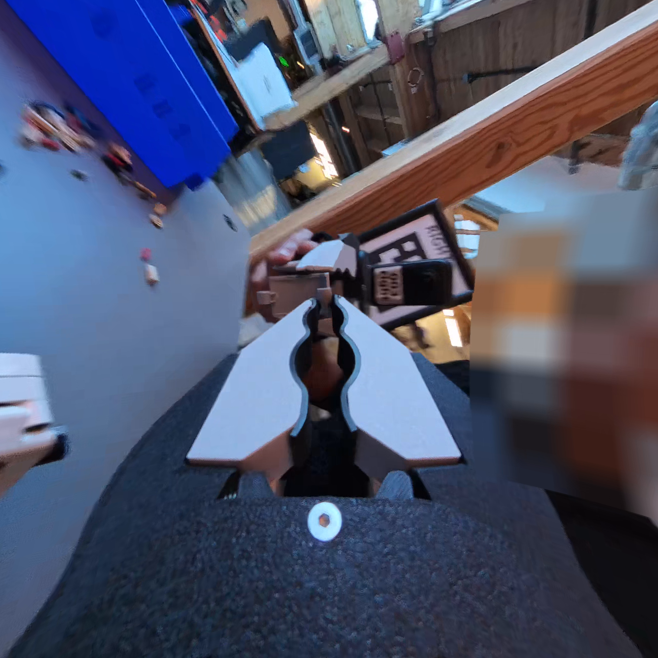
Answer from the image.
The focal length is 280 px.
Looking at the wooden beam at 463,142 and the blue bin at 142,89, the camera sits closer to the blue bin.
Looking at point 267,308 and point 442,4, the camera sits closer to point 267,308.
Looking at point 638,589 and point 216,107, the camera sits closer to point 638,589.
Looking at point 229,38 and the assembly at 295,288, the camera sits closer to the assembly at 295,288.
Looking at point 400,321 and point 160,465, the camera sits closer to point 160,465.
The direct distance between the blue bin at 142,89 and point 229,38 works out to 5407 millimeters.
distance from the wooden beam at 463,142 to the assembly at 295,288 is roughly 812 millimeters
